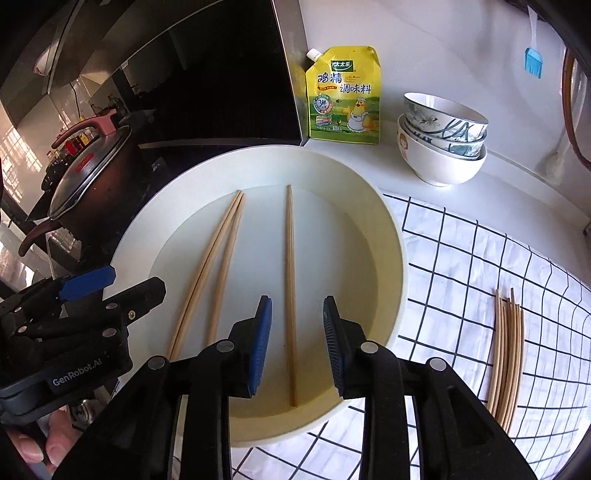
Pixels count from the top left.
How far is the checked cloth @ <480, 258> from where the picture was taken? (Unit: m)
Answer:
0.204 meters
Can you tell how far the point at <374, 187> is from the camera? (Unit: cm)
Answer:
18.1 centimeters
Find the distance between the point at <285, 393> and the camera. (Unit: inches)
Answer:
6.2 inches
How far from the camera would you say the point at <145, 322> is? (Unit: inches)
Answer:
8.2 inches
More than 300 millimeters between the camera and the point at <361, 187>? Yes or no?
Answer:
no
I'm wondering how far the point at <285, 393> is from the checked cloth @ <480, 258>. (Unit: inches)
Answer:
10.1 inches
